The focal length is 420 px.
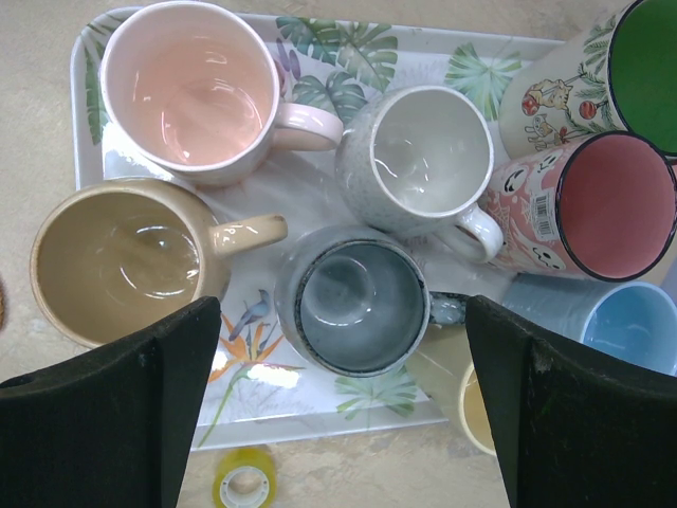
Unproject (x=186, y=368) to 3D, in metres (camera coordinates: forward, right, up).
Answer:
(0.119, -0.046, -0.031)

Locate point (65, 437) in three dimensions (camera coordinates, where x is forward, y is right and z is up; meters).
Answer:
(0.068, -0.046, -0.029)

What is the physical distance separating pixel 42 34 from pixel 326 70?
7.61 inches

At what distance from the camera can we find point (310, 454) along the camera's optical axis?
0.332 meters

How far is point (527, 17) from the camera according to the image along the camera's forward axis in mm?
352

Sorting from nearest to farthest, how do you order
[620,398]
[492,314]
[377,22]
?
[620,398] < [492,314] < [377,22]

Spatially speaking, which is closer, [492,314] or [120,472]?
[120,472]

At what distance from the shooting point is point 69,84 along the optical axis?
0.924ft

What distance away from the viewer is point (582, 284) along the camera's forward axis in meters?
0.293

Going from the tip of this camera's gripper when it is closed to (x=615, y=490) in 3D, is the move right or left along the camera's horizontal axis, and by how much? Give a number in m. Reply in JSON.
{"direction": "right", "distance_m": 0.048}

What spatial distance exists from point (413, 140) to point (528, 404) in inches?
9.75

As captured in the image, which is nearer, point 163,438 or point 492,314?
point 163,438

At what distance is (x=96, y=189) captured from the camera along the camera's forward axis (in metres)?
0.205

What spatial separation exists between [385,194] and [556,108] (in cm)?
14.5

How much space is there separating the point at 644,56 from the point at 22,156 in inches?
17.29

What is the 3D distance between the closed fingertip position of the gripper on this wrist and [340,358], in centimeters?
12.3

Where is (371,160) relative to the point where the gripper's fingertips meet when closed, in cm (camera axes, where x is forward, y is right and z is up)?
(8.3, 1.6, 7.1)

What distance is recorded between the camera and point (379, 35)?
311 millimetres

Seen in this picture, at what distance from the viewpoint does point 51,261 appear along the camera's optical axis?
0.685 feet

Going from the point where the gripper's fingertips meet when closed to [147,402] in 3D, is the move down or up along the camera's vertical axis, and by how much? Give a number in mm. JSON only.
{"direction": "down", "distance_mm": 18}

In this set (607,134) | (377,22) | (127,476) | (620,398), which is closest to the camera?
(620,398)

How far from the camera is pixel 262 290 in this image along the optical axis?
31.0cm

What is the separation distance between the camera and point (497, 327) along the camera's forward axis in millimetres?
119

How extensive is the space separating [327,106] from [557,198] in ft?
0.583

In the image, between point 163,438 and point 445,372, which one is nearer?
point 163,438

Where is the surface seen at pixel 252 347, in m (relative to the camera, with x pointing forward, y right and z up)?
(0.312, -0.070, -0.066)

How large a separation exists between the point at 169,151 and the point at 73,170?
0.228ft
